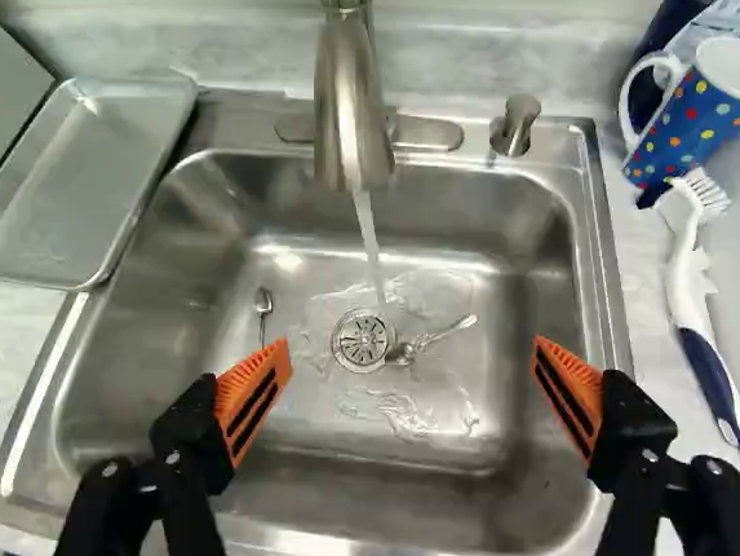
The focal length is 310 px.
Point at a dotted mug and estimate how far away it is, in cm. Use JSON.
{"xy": [736, 80], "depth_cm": 25.8}
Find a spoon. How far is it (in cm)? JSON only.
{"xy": [262, 303], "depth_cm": 55.5}
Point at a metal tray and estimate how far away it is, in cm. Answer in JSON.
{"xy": [65, 197], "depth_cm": 39.9}
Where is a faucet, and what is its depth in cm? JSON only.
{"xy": [351, 135], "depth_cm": 18.2}
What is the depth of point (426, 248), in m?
0.559
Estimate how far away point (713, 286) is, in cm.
32.0
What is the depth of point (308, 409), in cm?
50.3
